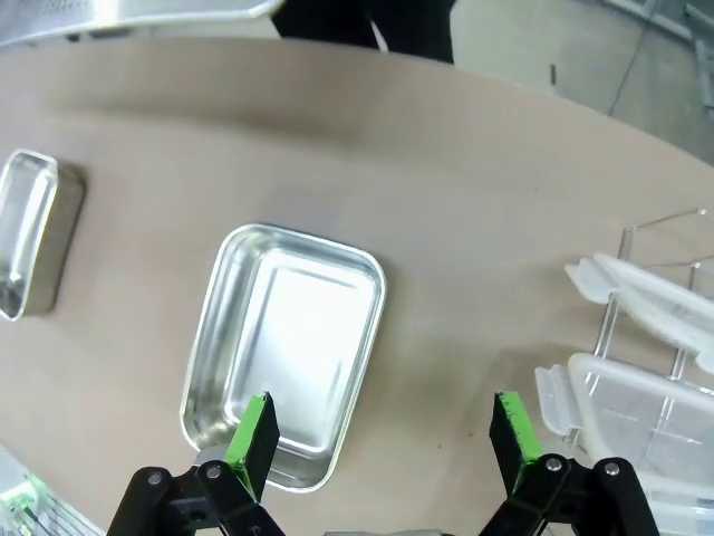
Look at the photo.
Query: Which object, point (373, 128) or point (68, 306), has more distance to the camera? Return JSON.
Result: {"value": "point (68, 306)"}
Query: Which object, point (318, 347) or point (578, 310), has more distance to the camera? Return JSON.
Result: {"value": "point (318, 347)"}
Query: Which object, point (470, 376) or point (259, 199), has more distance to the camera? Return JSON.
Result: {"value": "point (259, 199)"}
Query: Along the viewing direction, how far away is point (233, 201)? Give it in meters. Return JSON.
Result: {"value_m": 0.361}
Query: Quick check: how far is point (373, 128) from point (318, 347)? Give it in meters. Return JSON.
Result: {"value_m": 0.187}
